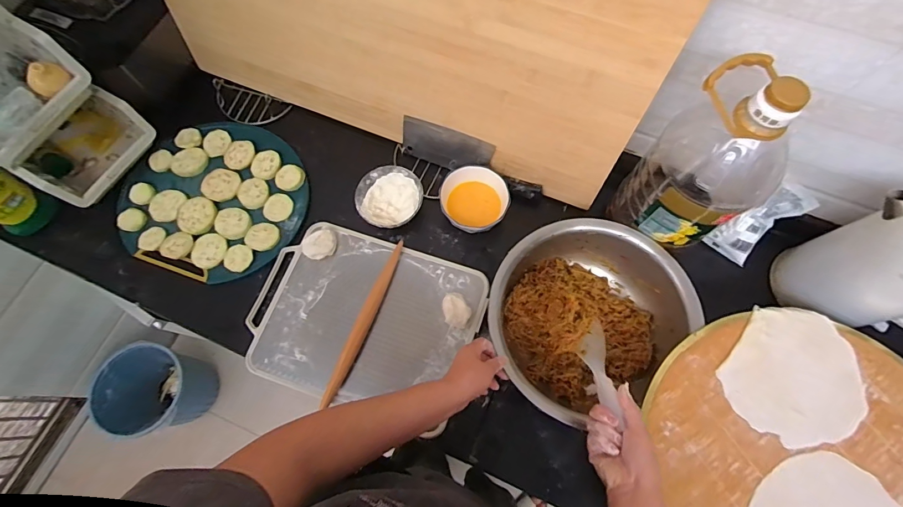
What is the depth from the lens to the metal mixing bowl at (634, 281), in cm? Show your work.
Edges: (648, 237), (519, 391)
Actual size across the line of sight ≈ 32.4 cm
Size in the image = sqrt((648 - 519)^2 + (391 - 237)^2) = 201 px
Focal length ≈ 410 px
Depth = focal length * actual size / size in the image = 410 * 32.4 / 201 = 66.1 cm
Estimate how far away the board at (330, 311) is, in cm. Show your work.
Edges: (269, 272), (473, 339)
Actual size across the line of sight ≈ 37.3 cm
Size in the image = sqrt((473 - 269)^2 + (339 - 272)^2) = 215 px
Depth = focal length * actual size / size in the image = 410 * 37.3 / 215 = 71.1 cm
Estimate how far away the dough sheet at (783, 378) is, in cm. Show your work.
Edges: (716, 377), (862, 377)
Actual size across the line of sight ≈ 20.3 cm
Size in the image = 862 - 716 = 146 px
Depth = focal length * actual size / size in the image = 410 * 20.3 / 146 = 57.0 cm
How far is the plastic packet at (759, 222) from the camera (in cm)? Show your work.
Edges: (720, 254), (805, 188)
Actual size across the line of sight ≈ 18.2 cm
Size in the image = sqrt((805 - 720)^2 + (254 - 188)^2) = 108 px
Depth = focal length * actual size / size in the image = 410 * 18.2 / 108 = 69.1 cm
